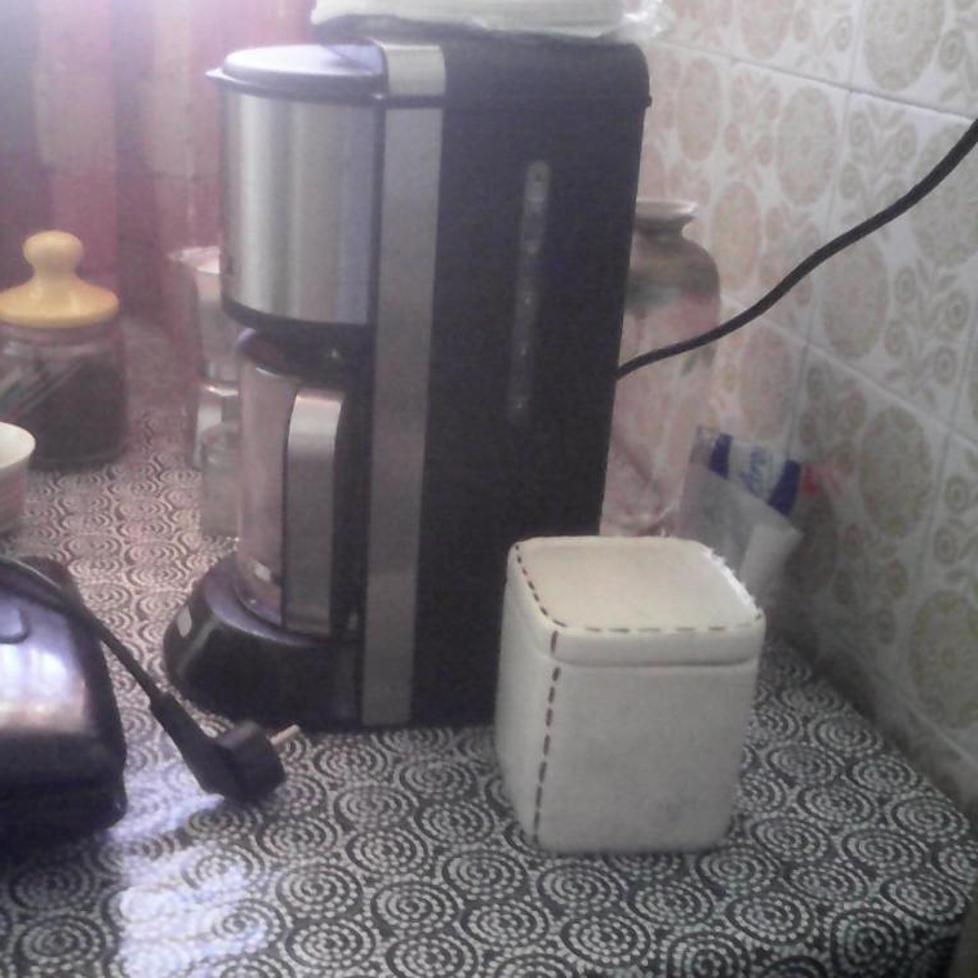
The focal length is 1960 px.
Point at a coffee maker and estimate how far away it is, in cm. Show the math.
Pixel: (412, 361)
Endpoints: (327, 725), (480, 34)
Apparent size = sqrt((480 - 327)**2 + (725 - 34)**2) = 708 px
True size ~ 33.9 cm
Depth = focal length * true size / apparent size = 1960 * 33.9 / 708 = 93.8 cm
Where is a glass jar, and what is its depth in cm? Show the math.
Pixel: (662, 385)
Endpoints: (641, 533), (679, 203)
Apparent size = sqrt((679 - 641)**2 + (533 - 203)**2) = 332 px
True size ~ 19.5 cm
Depth = focal length * true size / apparent size = 1960 * 19.5 / 332 = 115.1 cm
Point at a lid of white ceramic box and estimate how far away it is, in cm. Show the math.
Pixel: (639, 600)
Endpoints: (512, 567), (763, 627)
Apparent size = sqrt((763 - 512)**2 + (627 - 567)**2) = 258 px
True size ~ 11.8 cm
Depth = focal length * true size / apparent size = 1960 * 11.8 / 258 = 89.6 cm
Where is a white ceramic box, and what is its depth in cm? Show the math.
Pixel: (623, 692)
Endpoints: (623, 850), (626, 538)
Apparent size = sqrt((626 - 623)**2 + (850 - 538)**2) = 312 px
True size ~ 14.2 cm
Depth = focal length * true size / apparent size = 1960 * 14.2 / 312 = 89.2 cm
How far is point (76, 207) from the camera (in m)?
1.341
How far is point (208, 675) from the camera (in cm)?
100.5
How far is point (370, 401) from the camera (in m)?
0.934
